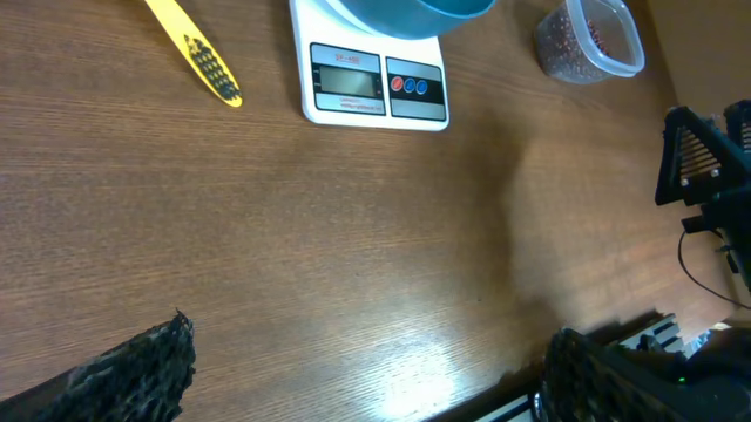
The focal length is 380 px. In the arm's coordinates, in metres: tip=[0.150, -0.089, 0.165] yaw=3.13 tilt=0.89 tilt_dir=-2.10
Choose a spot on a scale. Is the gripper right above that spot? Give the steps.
Scale: pixel (371, 74)
Where the gripper would land: (226, 330)
Error right in the image ≈ 0.091 m
Error up in the image ≈ 0.212 m
Image right, in the arm's axes = (cos(yaw), sin(yaw)) = (cos(3.13), sin(3.13)) = (-1.000, 0.012)
Image up, in the arm's axes = (-sin(yaw), cos(yaw)) = (-0.012, -1.000)
Move = error right · image right + error up · image up = 0.091 · (-1.000, 0.012) + 0.212 · (-0.012, -1.000) = (-0.094, -0.211) m
Goal = tip + move = (0.150, -0.089) + (-0.094, -0.211) = (0.056, -0.300) m
Length of the move = √((-0.094)² + (-0.211)²) = 0.231 m
Lined up (within 0.02 m)? 0.231 ≥ 0.02, so no
